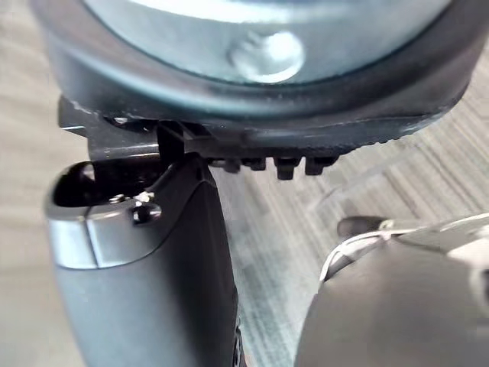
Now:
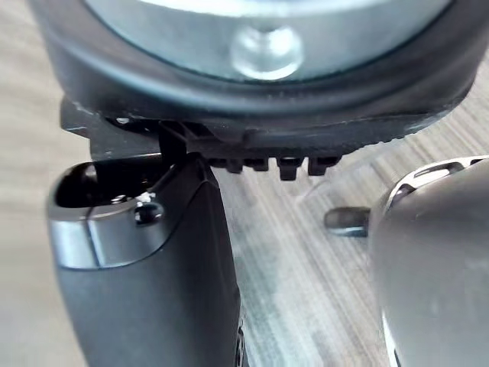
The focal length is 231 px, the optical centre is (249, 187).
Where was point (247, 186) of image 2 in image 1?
[260, 194]
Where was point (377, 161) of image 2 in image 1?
[390, 170]
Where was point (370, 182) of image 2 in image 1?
[383, 191]
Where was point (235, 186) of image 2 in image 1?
[248, 193]
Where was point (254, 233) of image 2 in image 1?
[267, 241]
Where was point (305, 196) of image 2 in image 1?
[317, 205]
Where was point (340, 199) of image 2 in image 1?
[352, 208]
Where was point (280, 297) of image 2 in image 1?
[291, 306]
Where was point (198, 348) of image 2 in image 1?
on the gripper
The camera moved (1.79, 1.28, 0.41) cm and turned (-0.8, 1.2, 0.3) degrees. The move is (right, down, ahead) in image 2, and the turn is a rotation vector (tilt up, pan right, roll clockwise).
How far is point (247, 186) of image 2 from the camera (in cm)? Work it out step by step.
In image 1: (260, 194)
Lens distortion: small
Corrected for the turn = (260, 194) rotated by (0.8, -1.2, -0.3) degrees = (255, 191)
Parallax in x = 255 - 247 = 8 px, too small to triangulate
Estimated depth ≈ 61.1 cm
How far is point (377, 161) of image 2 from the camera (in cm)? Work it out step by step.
In image 1: (390, 170)
Lens distortion: small
Corrected for the turn = (390, 170) rotated by (0.8, -1.2, -0.3) degrees = (383, 166)
Parallax in x = 383 - 377 = 6 px, too small to triangulate
Estimated depth ≈ 54.7 cm
